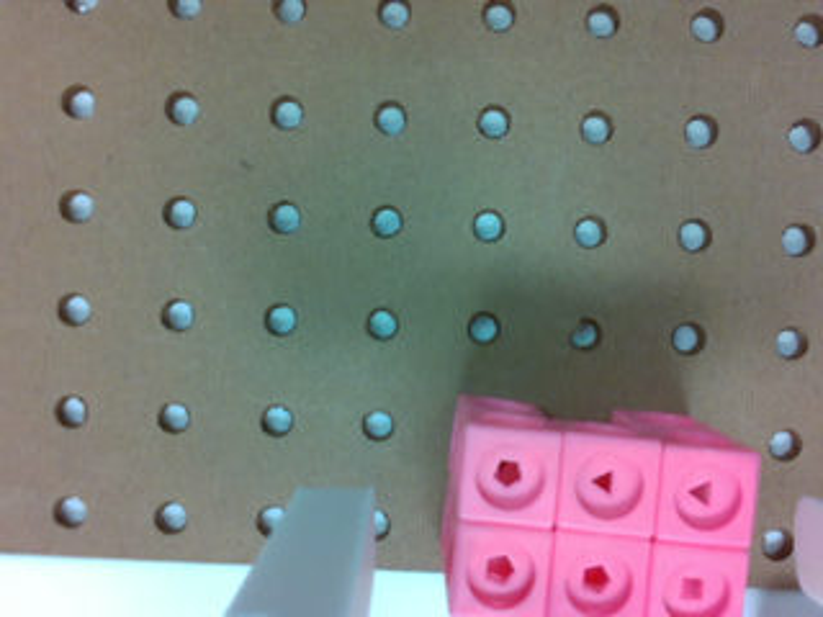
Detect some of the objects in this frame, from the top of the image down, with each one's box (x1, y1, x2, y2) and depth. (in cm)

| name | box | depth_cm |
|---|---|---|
| brown pegboard | [0, 0, 823, 568] | 19.1 |
| pink plastic cube | [612, 411, 759, 548] | 15.6 |
| pink plastic cube | [558, 422, 661, 537] | 15.7 |
| pink plastic cube | [450, 424, 563, 530] | 16.0 |
| pink plastic cube | [448, 522, 553, 617] | 16.1 |
| pink plastic cube | [545, 530, 651, 617] | 15.9 |
| pink plastic cube | [646, 542, 748, 617] | 15.9 |

